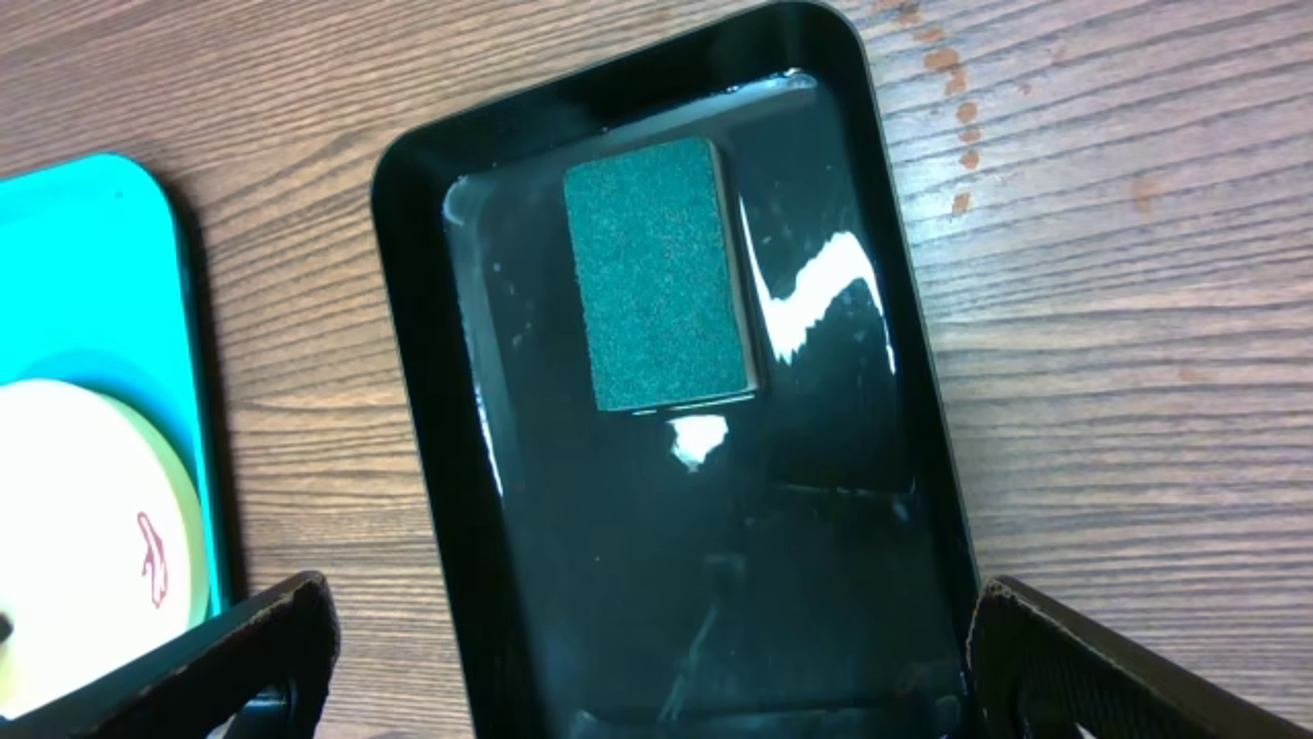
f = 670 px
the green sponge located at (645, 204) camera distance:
23.6 centimeters
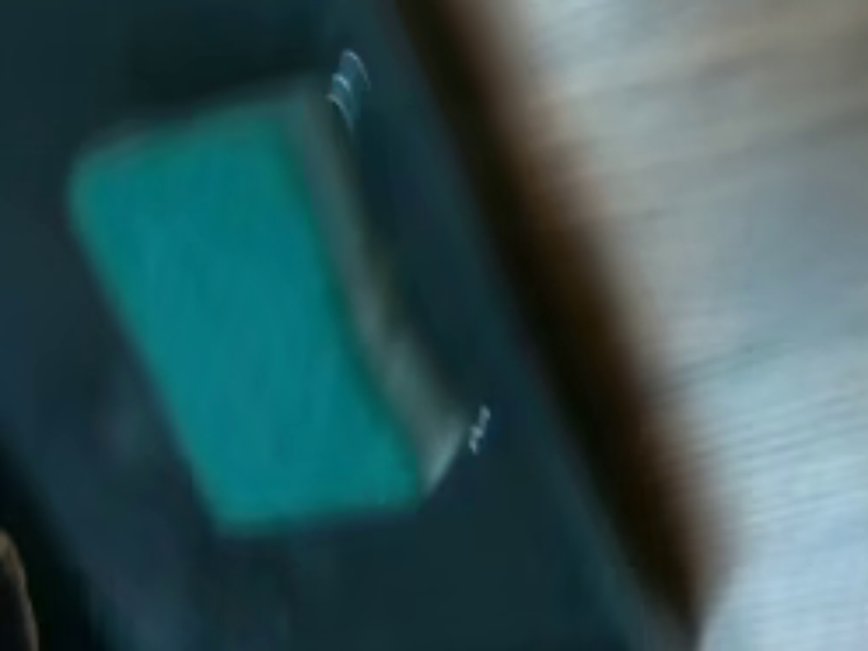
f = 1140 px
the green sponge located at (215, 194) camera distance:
23.4 centimeters
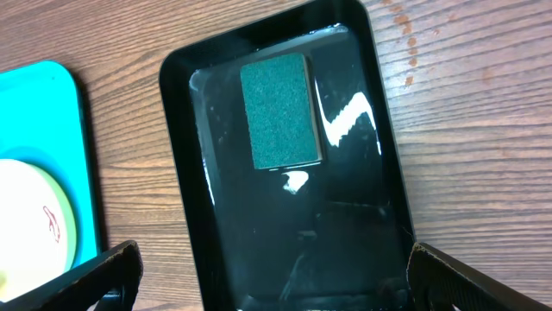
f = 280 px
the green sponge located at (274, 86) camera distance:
23.4 centimeters
